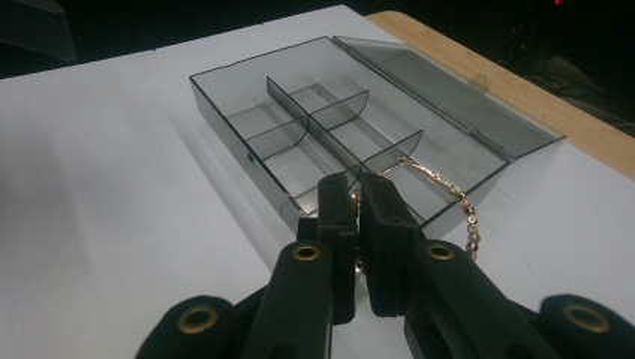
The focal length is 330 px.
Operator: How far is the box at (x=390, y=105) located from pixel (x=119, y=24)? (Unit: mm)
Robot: about 302 mm
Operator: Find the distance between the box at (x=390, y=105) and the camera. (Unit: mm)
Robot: about 260 mm
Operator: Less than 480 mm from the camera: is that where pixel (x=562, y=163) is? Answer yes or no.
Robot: yes
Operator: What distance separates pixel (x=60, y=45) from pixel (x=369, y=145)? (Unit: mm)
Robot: about 200 mm
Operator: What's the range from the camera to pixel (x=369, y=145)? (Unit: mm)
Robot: about 261 mm
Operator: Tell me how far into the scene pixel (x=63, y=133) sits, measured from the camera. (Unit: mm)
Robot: about 251 mm
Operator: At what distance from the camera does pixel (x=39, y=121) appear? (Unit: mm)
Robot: about 258 mm
